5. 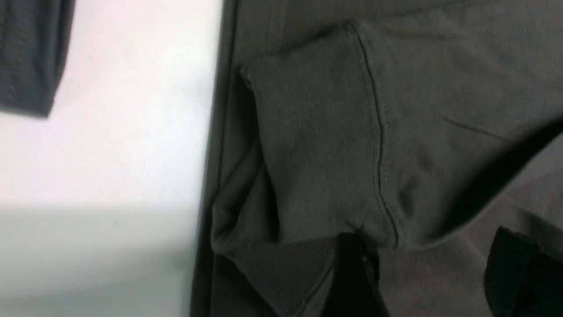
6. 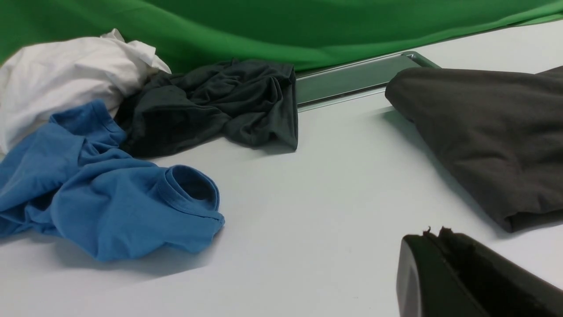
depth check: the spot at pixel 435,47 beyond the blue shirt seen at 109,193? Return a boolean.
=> True
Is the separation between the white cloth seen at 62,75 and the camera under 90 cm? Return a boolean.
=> True
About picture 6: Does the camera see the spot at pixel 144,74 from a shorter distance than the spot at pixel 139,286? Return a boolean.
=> False
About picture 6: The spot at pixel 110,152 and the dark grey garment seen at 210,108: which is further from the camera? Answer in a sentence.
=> The dark grey garment seen at 210,108 is the more distant one.
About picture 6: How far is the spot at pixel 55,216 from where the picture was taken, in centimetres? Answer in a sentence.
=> It's 36.0 cm away.
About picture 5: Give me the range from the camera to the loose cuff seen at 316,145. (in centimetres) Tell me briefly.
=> About 18.6 cm from the camera.
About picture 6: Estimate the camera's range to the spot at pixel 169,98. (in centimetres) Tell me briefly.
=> Around 48.6 cm.
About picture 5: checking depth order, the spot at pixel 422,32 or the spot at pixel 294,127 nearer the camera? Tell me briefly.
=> The spot at pixel 294,127, it seems.
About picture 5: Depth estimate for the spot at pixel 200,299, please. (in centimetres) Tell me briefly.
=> Estimated at 16.8 cm.
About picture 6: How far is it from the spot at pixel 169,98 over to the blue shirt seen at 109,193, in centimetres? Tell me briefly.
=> Just about 16.4 cm.
